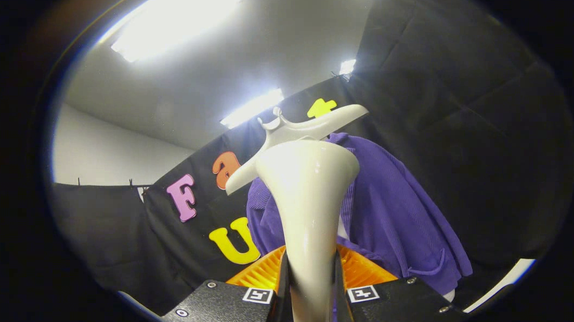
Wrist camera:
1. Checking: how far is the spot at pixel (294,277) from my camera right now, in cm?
9.4 centimetres, roughly.
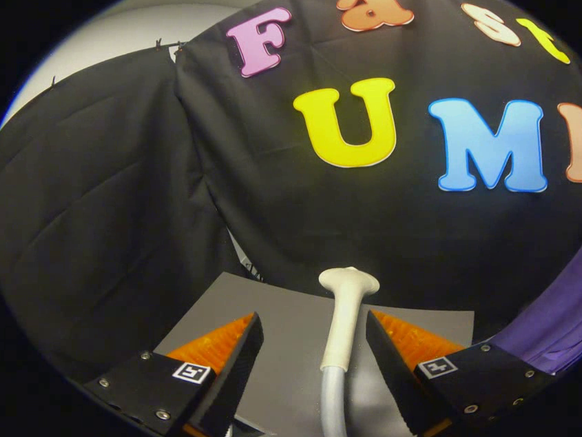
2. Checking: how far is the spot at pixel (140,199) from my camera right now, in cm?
65.7 centimetres, roughly.
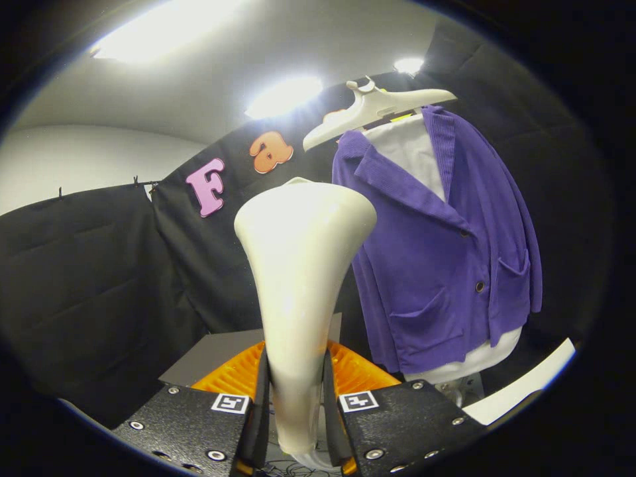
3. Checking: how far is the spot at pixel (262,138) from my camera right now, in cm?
94.7 centimetres, roughly.
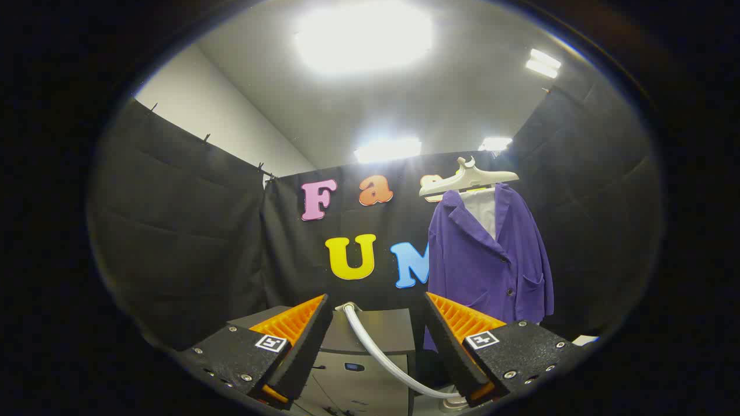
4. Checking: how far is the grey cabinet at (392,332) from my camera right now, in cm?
39.9 centimetres, roughly.
